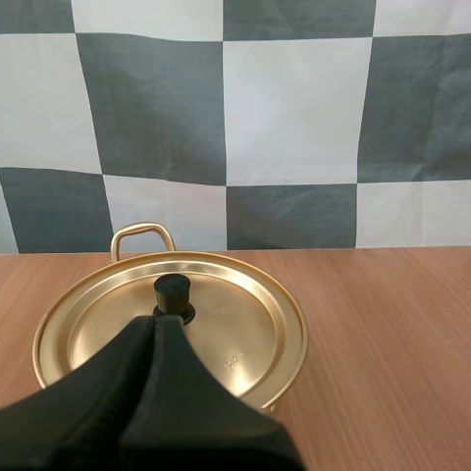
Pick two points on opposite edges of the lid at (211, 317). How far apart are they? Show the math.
Actual size ≈ 16.6 cm
Edges: (58, 300), (306, 328)
Size in pixels = √((306 − 58)² + (328 − 300)²) = 250 px
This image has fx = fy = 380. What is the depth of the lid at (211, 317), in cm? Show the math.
Distance = focal length × actual size / size in pixels = 380 × 16.6 / 250 = 25.2 cm
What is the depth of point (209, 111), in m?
0.43
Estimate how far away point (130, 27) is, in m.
0.41
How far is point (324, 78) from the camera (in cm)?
41.6
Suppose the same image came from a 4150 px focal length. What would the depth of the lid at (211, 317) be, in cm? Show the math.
Distance = focal length × actual size / size in pixels = 4150 × 16.6 / 250 = 275.6 cm
